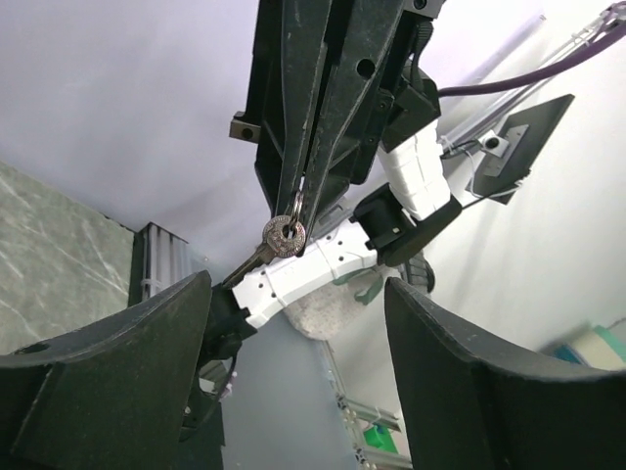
Between the point at (180, 232) and the point at (150, 438), the one lying at greater depth is the point at (180, 232).
The point at (371, 299) lies at roughly 1.042m from the camera.
In camera coordinates, the point at (447, 139) has a depth of 0.783m.
Seen from the camera, the point at (149, 374) lies at a depth of 0.094m.
The camera depth at the point at (131, 419) is 0.085m.
Measured in 3D, the distance from the point at (180, 232) to the point at (149, 374) is 0.721m.
Measured in 3D, the distance from the point at (586, 26) to the point at (150, 438) is 0.910m.
The distance between the lens and the point at (586, 26) is 0.688m.
